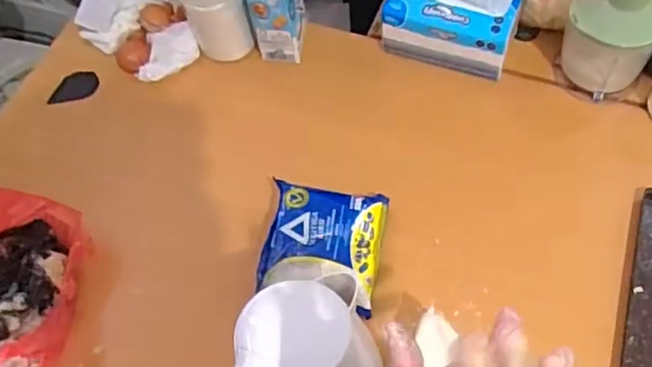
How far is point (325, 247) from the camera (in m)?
0.72
